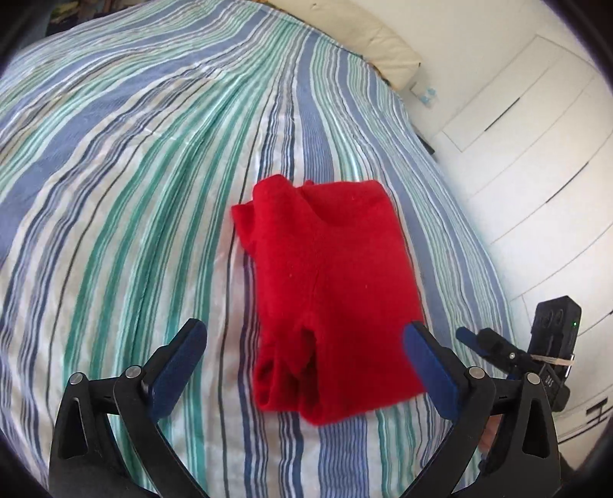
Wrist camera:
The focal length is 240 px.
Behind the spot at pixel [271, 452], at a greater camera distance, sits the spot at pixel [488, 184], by 1.08 m.
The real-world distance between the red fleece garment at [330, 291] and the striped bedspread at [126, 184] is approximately 0.19 m.
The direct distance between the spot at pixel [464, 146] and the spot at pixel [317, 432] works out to 1.99 m.
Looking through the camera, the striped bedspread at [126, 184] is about 0.15 m away.
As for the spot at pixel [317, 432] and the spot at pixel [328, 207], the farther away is the spot at pixel [328, 207].
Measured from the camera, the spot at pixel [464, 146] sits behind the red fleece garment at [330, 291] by 1.22 m.
